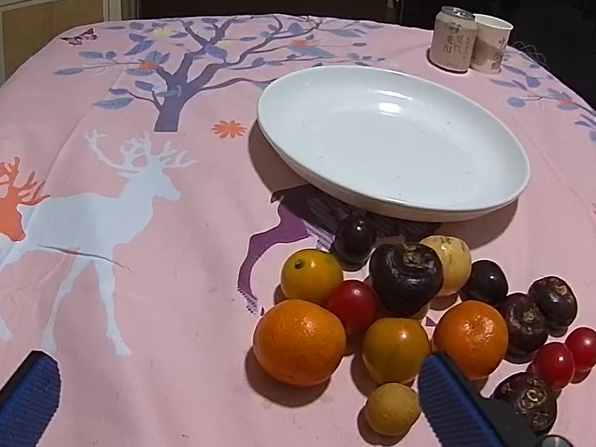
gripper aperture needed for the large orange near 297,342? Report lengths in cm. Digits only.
4.5
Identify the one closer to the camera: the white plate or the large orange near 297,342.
large orange
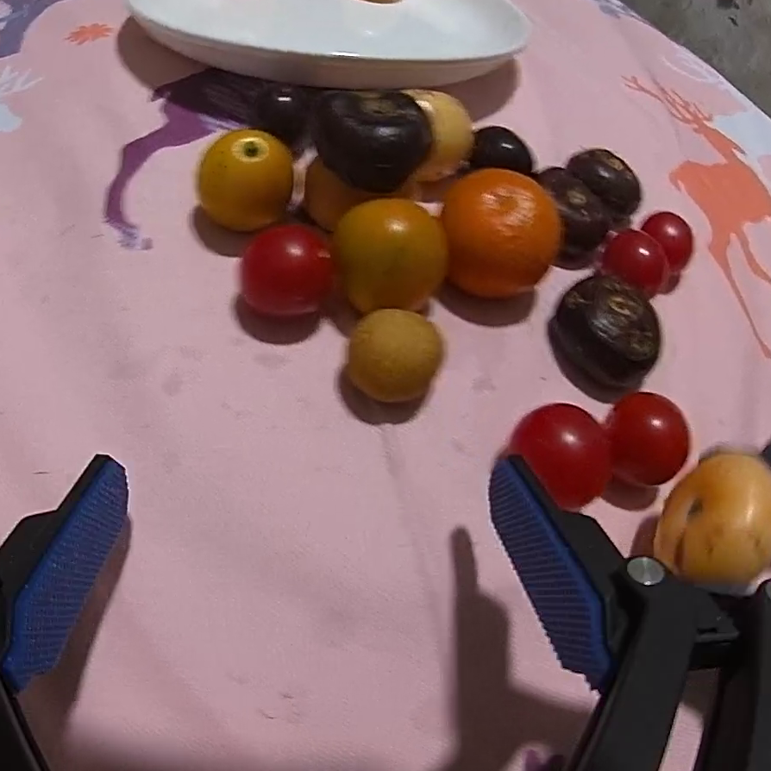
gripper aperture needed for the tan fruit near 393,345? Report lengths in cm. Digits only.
2.6
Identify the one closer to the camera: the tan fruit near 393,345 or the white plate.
tan fruit
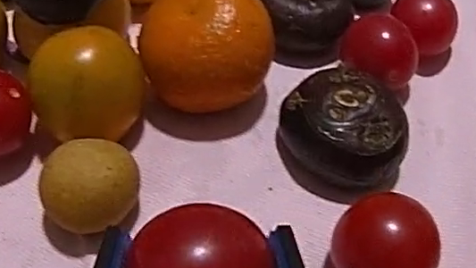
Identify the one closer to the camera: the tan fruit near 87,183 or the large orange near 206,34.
tan fruit
